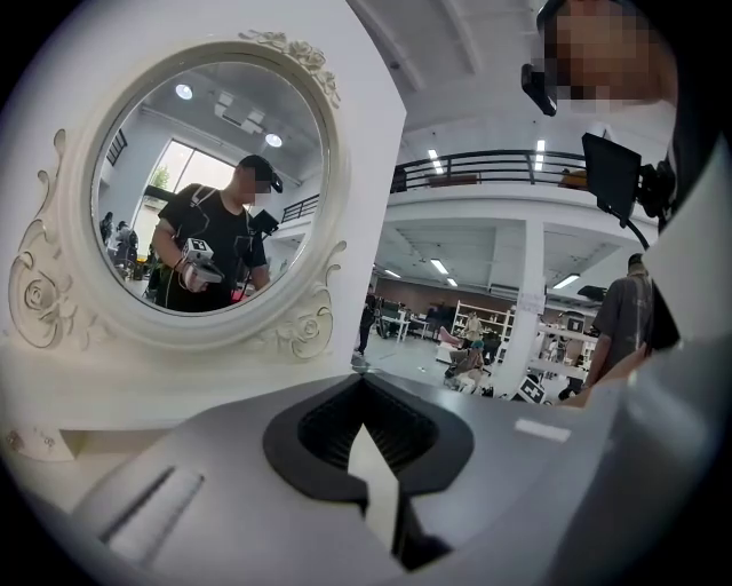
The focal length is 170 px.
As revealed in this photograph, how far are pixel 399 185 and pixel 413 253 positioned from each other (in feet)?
5.589

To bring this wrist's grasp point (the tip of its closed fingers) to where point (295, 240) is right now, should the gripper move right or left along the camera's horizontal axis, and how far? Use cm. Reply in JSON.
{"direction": "left", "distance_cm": 16.0}

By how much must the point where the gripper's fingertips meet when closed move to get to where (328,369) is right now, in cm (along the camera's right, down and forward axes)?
(-9.9, 16.6, 34.2)

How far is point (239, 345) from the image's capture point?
27.5cm

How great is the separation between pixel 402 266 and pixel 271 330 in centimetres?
440.2

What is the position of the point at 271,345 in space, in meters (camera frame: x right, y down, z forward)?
(-0.187, 0.114, 0.328)

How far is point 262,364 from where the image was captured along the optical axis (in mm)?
316

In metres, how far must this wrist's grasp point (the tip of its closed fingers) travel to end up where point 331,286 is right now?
0.330

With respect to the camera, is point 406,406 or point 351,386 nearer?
point 406,406

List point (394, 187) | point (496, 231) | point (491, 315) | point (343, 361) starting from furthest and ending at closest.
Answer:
point (491, 315) → point (394, 187) → point (496, 231) → point (343, 361)

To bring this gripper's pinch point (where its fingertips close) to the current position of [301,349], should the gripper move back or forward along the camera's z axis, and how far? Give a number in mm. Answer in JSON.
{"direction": "forward", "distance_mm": 273}

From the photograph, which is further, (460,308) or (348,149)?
(460,308)

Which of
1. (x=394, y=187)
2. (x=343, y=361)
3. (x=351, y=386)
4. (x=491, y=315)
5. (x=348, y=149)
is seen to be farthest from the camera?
(x=491, y=315)

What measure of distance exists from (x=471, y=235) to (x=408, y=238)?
145.6 cm

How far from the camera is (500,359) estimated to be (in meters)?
3.726

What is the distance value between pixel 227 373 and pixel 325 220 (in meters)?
0.379

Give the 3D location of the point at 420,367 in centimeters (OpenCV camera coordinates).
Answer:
(128.9, 171.2, 351.8)

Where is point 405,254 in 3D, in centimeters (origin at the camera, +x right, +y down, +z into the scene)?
(109.5, -89.6, 421.6)

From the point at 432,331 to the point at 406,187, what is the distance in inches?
157.50

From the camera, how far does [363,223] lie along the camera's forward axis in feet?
1.644

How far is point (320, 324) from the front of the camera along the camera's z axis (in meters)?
0.416

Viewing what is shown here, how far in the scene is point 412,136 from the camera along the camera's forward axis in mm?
3500

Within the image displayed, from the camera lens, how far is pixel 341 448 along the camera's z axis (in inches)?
3.06

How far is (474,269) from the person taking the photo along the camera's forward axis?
13.507 feet

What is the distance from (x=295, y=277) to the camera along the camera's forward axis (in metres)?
0.346

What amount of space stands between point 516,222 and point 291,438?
8.803 ft

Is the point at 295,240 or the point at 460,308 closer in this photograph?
the point at 295,240
